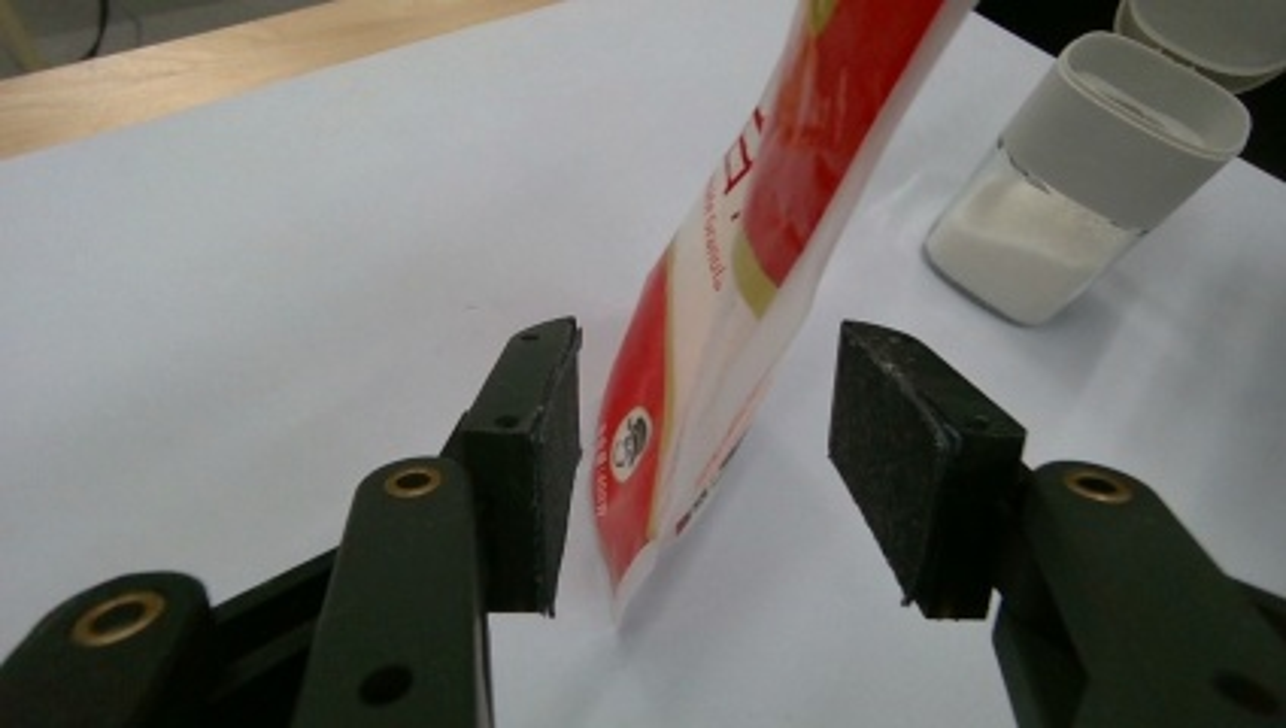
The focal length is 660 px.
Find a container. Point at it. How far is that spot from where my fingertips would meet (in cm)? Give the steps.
Where the fingertips would meet: at (701, 375), depth ≈ 11.2 cm
Container: at (1078, 183), depth ≈ 25.8 cm
Forward = object depth - fingertip depth = 25.8 - 11.2 = 14.6 cm
Right of the fingertips ≈ 16.2 cm
Down from the fingertips ≈ -7.3 cm
Total distance = √(forward² + right² + down²) = √(14.6² + 16.2² + (-7.3)²) = 23.0 cm
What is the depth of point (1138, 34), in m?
0.288
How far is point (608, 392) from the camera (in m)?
0.216
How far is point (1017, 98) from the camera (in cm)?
45.6
